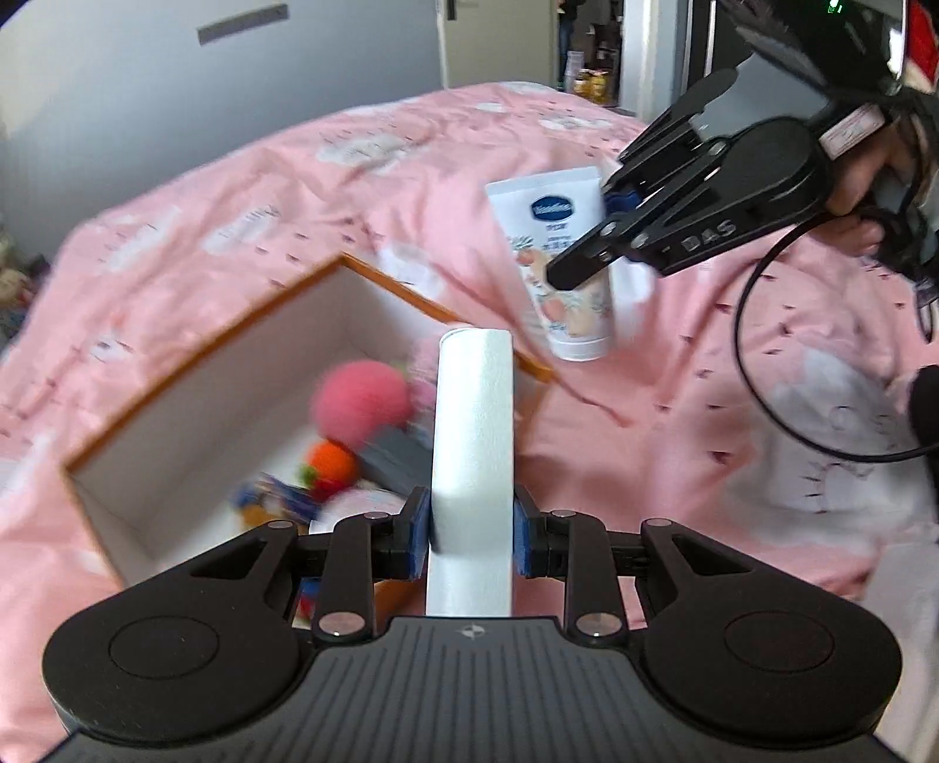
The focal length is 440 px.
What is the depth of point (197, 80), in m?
1.270
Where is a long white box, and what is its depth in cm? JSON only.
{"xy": [472, 446], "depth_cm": 14.1}
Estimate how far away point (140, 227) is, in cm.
76.9
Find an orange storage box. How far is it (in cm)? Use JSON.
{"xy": [194, 364], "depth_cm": 27.7}
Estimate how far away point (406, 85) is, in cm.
182.4
